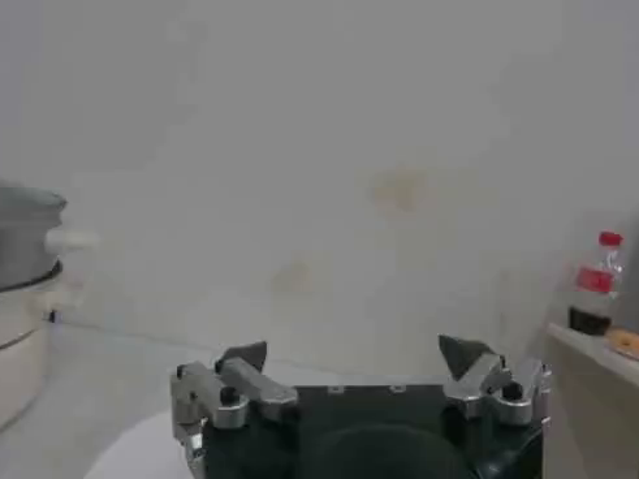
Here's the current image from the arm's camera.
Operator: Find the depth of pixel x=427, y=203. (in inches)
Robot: about 27.6 in
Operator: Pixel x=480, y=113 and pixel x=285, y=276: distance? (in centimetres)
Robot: about 41.7 cm
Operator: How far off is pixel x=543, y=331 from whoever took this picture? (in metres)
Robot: about 0.735 m
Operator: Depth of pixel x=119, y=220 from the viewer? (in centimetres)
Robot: about 69.7 cm
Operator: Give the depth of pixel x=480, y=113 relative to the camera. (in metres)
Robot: about 0.685 m
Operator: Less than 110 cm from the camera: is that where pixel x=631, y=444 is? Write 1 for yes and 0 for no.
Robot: 1
